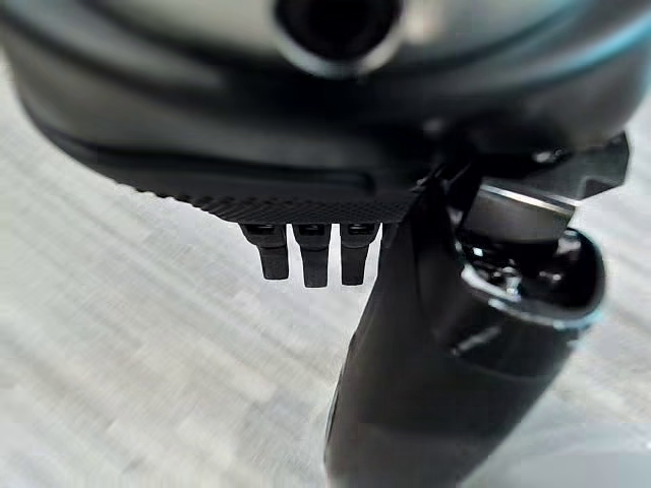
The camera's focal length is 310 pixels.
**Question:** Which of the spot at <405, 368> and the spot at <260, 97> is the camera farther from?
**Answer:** the spot at <405, 368>

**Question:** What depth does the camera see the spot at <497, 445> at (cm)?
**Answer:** approximately 7.7 cm

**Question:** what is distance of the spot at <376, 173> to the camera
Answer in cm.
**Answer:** approximately 6.2 cm

